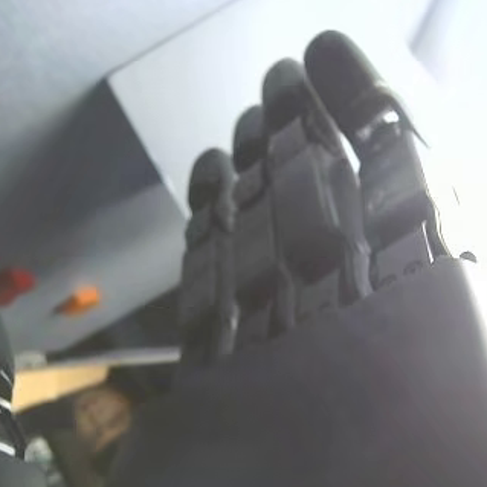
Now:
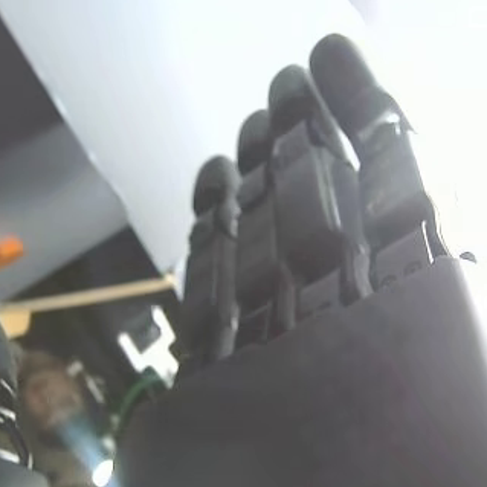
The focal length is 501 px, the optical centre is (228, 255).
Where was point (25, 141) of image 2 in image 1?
[118, 203]
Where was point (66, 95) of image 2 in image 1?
[177, 176]
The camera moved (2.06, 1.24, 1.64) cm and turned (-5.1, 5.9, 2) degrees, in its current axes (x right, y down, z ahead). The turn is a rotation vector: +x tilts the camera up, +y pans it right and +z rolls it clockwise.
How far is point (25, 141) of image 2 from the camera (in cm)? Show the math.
In image 1: (118, 203)
Lens distortion: small
Corrected for the turn = (118, 203) rotated by (5.1, -5.9, -2) degrees = (58, 160)
Shift in x = 58 - 25 = 33 px
Pixels from centre = 58 - 228 = -170 px
Depth = (focal length * move right - pixels from centre * move ahead) / shift = (501 * 2.06 - (-170) * 1.64) / 33 = (1032.06 - (-278.8)) / 33 = 1310.86 / 33 = 39.7 cm
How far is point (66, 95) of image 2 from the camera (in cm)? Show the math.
In image 1: (177, 176)
Lens distortion: small
Corrected for the turn = (177, 176) rotated by (5.1, -5.9, -2) degrees = (119, 131)
Shift in x = 119 - 66 = 53 px
Pixels from centre = 119 - 228 = -109 px
Depth = (focal length * move right - pixels from centre * move ahead) / shift = (501 * 2.06 - (-109) * 1.64) / 53 = (1032.06 - (-178.76)) / 53 = 1210.82 / 53 = 22.8 cm
